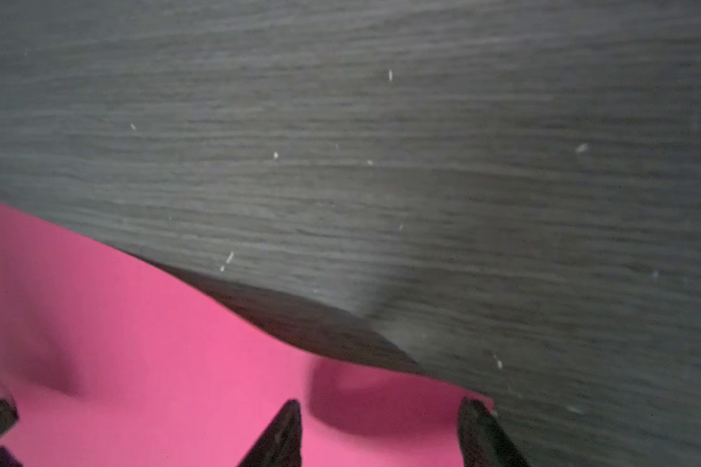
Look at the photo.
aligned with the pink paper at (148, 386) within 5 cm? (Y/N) N.
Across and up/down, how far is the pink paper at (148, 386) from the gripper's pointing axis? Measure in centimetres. Move the gripper 10.0 cm to the left and 2.4 cm down.
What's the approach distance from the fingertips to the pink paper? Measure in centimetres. Something like 2.8 cm.
